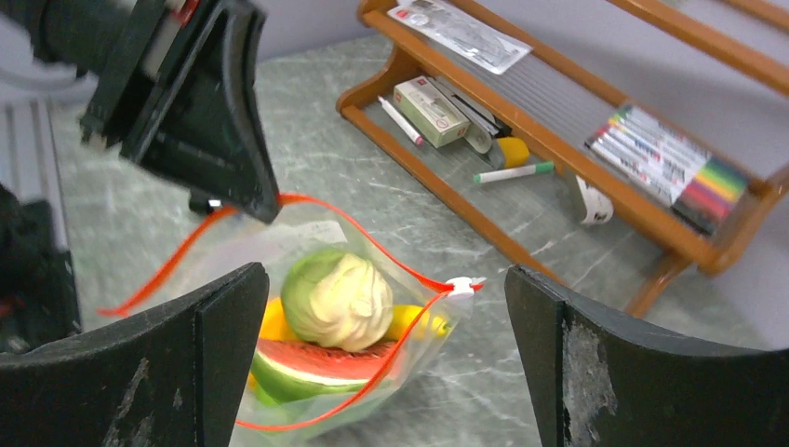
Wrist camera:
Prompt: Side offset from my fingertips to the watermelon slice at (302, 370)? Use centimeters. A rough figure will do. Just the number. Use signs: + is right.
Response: -7

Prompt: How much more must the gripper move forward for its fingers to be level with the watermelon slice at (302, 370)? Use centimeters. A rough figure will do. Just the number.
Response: 3

